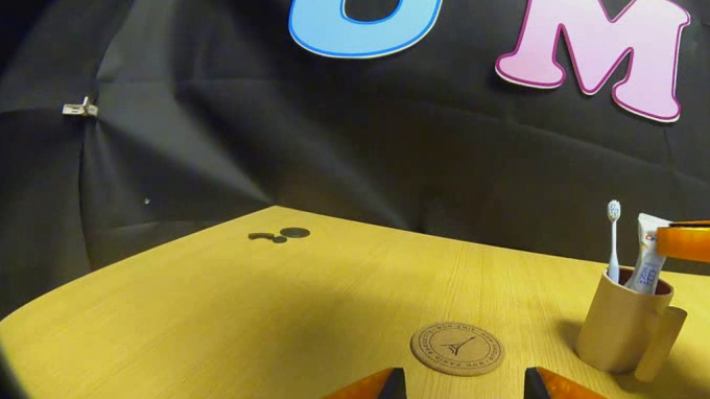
camera to the round brown coaster located at column 458, row 348 distance pls
Approximately 11.3 in
Give me the direct distance from point column 243, row 178 to the round brown coaster located at column 458, row 348.
Approximately 23.2 in
The tan cup located at column 629, row 332 or the wooden desktop located at column 238, row 321, which one's closer?
The tan cup
what depth is point column 373, row 336 at
Approximately 12.3 in
